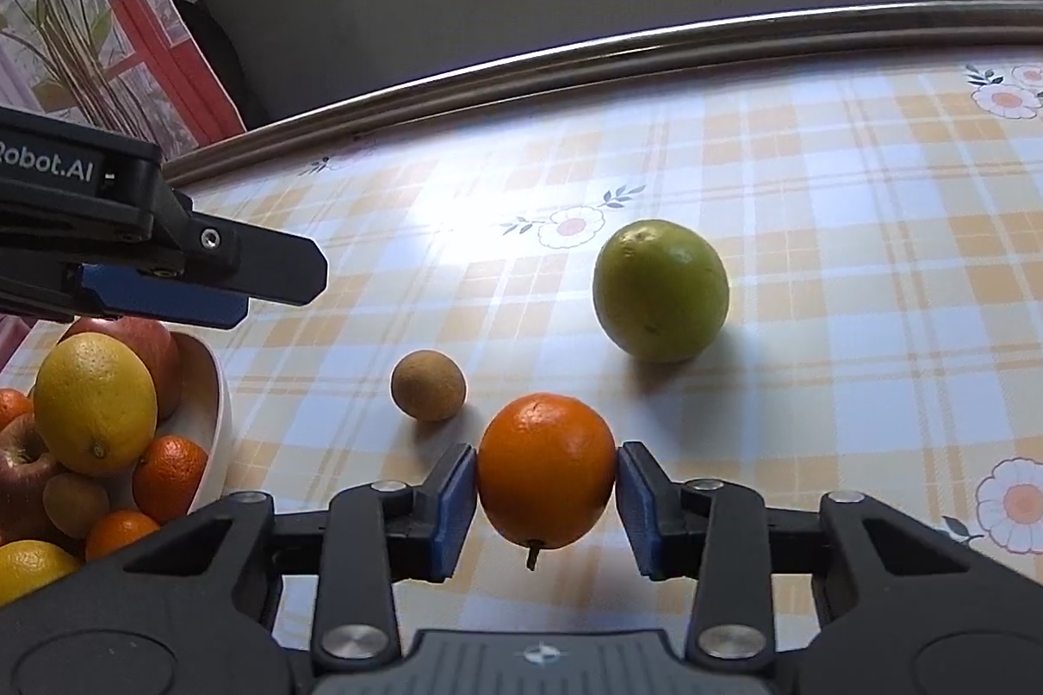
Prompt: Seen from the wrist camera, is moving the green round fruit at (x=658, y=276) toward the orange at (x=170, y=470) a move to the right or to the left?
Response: left

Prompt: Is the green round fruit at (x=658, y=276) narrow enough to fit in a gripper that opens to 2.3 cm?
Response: no

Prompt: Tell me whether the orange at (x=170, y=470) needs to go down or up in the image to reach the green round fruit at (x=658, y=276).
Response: up

